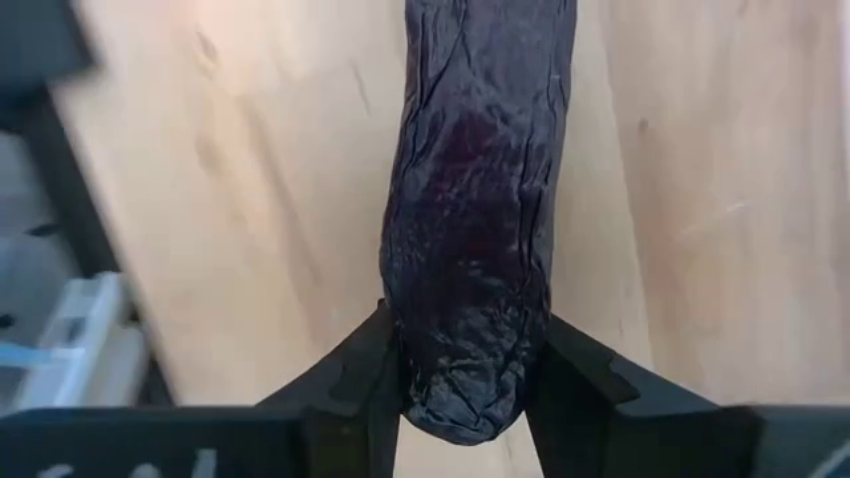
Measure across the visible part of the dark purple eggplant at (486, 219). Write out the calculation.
Real size ≈ 3.1 cm
Endpoints: (386, 211), (553, 225)
Size in pixels = √((553 - 386)² + (225 - 211)²) = 168 px
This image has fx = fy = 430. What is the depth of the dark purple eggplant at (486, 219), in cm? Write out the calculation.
Distance from the camera = focal length · real size / size in pixels = 430 · 3.1 / 168 = 7.9 cm
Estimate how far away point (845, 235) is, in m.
0.099
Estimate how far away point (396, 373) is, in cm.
8.1
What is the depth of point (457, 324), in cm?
8.1
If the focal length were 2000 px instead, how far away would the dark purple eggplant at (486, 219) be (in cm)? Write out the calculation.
Distance from the camera = focal length · real size / size in pixels = 2000 · 3.1 / 168 = 36.9 cm
